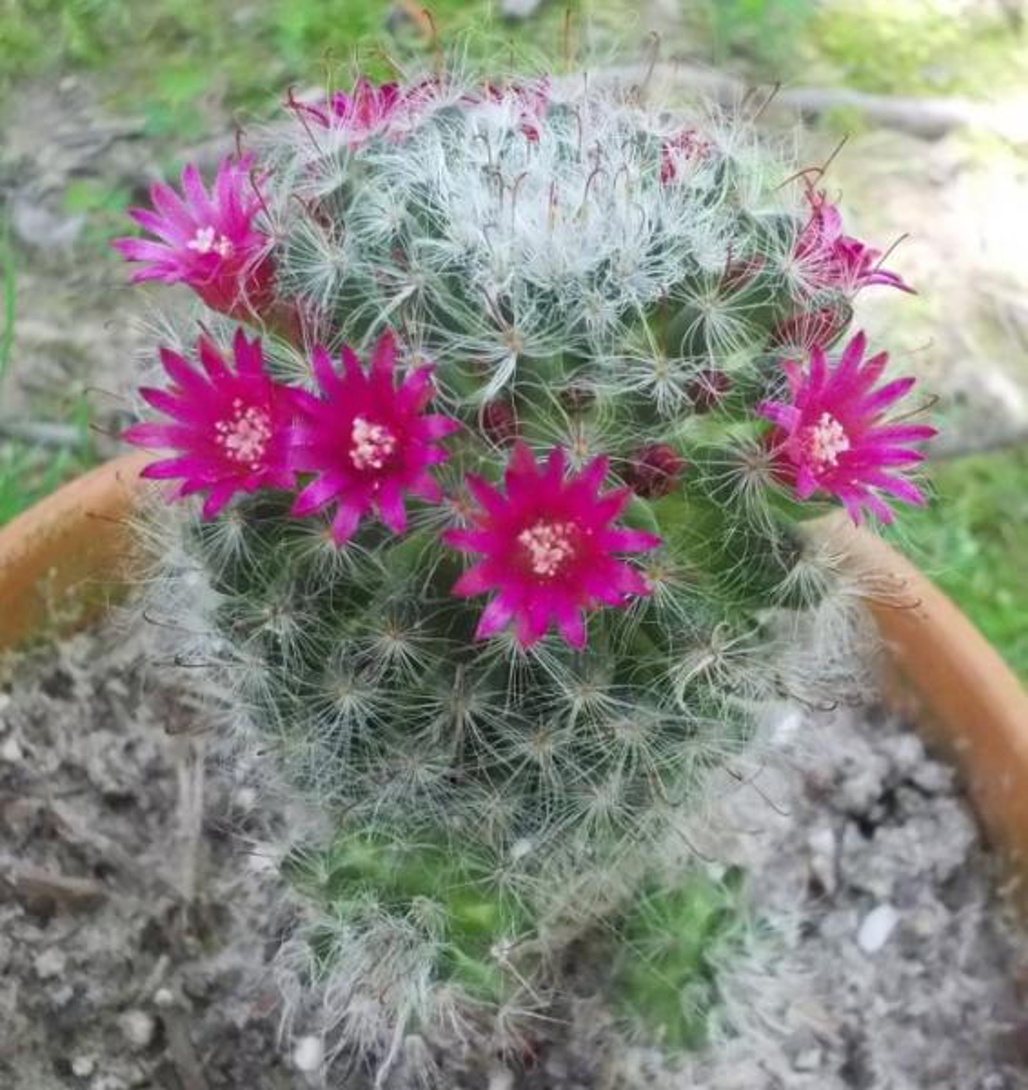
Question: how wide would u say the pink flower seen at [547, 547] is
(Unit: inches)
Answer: About 0.7 inches.

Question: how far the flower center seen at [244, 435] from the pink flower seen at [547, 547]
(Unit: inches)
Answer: About 1.1 inches.

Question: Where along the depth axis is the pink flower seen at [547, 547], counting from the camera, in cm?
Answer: About 17.5 centimetres.

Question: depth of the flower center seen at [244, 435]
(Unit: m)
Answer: About 0.183 metres.

